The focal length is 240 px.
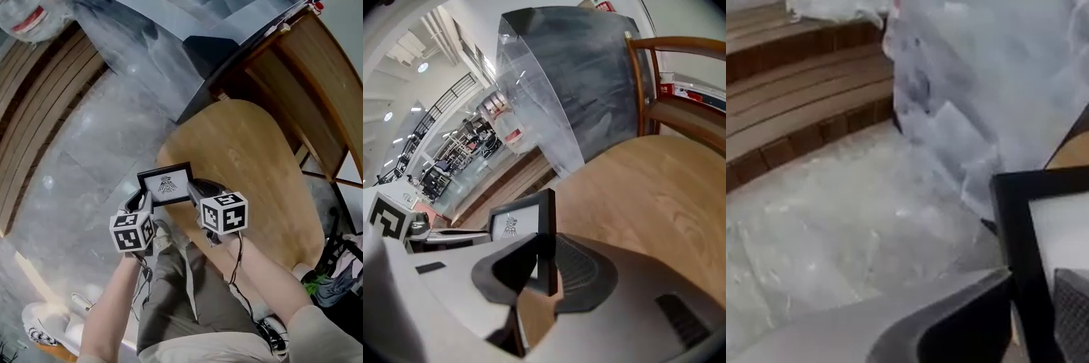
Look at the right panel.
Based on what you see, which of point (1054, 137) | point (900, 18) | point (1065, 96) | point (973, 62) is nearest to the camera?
point (1065, 96)

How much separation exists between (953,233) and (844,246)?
0.916 ft

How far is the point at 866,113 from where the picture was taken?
0.829 m

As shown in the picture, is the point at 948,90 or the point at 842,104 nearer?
the point at 948,90

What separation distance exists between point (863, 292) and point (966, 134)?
440mm

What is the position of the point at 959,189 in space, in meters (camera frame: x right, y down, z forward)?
(0.140, 0.024, 0.691)

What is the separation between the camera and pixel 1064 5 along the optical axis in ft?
0.725

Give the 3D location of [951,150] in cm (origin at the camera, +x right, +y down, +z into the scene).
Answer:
(10.7, -7.8, 62.8)

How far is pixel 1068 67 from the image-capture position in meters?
0.256

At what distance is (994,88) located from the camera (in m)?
0.402

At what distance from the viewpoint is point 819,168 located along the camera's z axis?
2.591ft

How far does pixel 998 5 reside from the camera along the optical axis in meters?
0.312

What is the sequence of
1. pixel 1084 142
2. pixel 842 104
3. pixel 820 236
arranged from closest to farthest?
pixel 1084 142, pixel 820 236, pixel 842 104

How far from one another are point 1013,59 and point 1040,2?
102 mm

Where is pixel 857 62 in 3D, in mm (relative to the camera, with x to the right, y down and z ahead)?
(-212, -425, 924)

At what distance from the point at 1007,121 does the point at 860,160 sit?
508 millimetres

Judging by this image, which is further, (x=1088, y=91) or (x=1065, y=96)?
(x=1065, y=96)

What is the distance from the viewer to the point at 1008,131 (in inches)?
16.49

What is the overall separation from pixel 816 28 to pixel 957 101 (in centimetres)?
69.3

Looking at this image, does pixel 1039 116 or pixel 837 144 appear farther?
pixel 837 144

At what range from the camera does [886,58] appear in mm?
947

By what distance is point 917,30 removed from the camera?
1.748 feet

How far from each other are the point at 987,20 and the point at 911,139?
49.8cm
